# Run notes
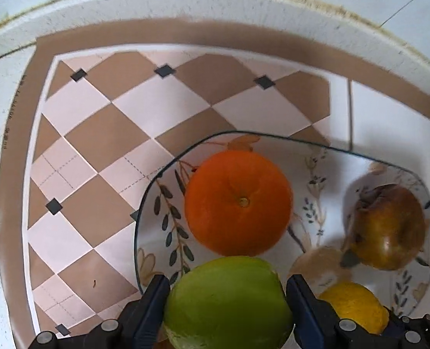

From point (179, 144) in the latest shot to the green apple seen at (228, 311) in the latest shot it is 12.9 centimetres.
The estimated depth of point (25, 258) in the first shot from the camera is 16.3 centimetres.
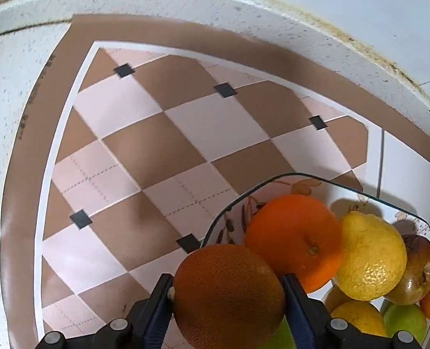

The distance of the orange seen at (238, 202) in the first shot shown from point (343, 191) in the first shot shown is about 10.6 centimetres.
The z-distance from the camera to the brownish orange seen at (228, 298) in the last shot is 8.7 centimetres.
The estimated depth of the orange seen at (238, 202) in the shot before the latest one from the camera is 11.9 centimetres.
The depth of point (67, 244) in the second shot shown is 15.0 centimetres.
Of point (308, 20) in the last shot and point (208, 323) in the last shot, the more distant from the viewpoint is point (308, 20) in the last shot.
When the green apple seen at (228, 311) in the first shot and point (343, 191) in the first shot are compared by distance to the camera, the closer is the green apple seen at (228, 311) in the first shot.
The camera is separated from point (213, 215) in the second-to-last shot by 12.0 centimetres.
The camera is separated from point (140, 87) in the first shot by 18.3 centimetres.
